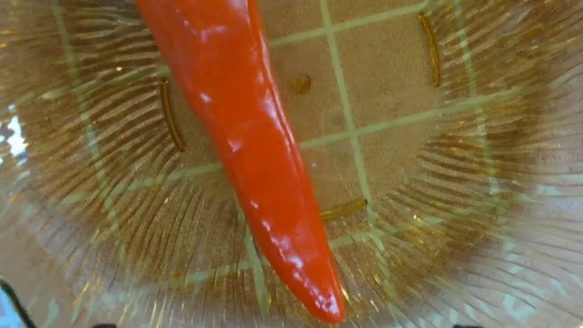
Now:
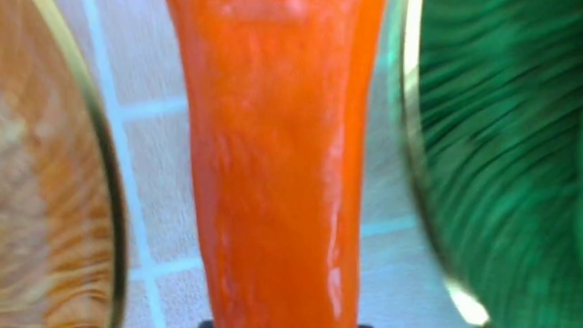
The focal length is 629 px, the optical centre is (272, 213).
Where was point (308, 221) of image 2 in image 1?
out of view
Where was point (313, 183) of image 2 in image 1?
out of view
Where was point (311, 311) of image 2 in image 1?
out of view
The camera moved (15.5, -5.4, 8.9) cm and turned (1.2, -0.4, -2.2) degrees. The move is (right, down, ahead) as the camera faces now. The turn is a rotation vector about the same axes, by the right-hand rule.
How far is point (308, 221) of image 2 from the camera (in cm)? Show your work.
Same point in image 1: out of view, so can't triangulate
Depth ≈ 8.9 cm
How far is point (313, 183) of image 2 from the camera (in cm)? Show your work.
Same point in image 1: out of view, so can't triangulate
Depth ≈ 8.7 cm
